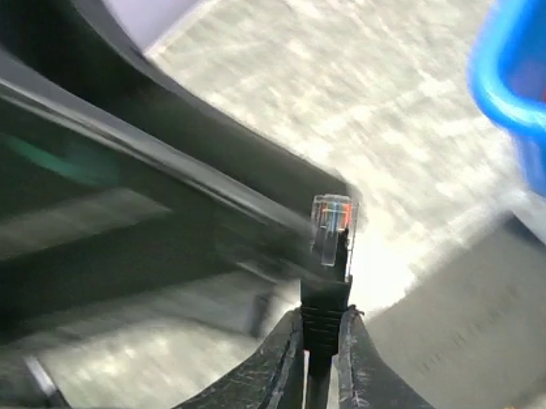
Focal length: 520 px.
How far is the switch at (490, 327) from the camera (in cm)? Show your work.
Physical size ≈ 9.8 cm
Edges: (441, 263), (538, 389)
Apparent size = sqrt((538 - 441)^2 + (389 - 263)^2) = 159 px
Depth = focal length * physical size / apparent size = 520 * 9.8 / 159 = 32.1 cm
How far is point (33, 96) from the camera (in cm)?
9.3
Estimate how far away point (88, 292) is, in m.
0.11
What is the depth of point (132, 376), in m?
0.40
